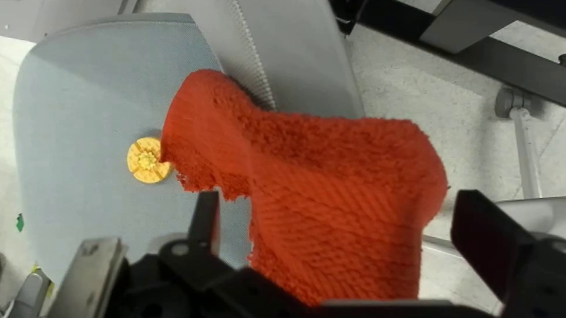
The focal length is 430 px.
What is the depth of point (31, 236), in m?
0.76
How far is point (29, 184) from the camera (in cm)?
75.2
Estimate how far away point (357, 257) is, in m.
0.17
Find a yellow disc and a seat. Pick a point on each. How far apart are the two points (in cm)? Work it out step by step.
Yellow disc: at (145, 155), depth ≈ 66.5 cm
Seat: at (75, 109), depth ≈ 69.8 cm
Offset in the image plane ≈ 14.4 cm
Depth offset = 69.8 − 66.5 = 3.3 cm
Distance = √(offset in the image plane² + depth offset²) = √(14.4² + 3.3²) = 14.8 cm
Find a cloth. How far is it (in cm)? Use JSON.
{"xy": [339, 202], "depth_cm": 16.7}
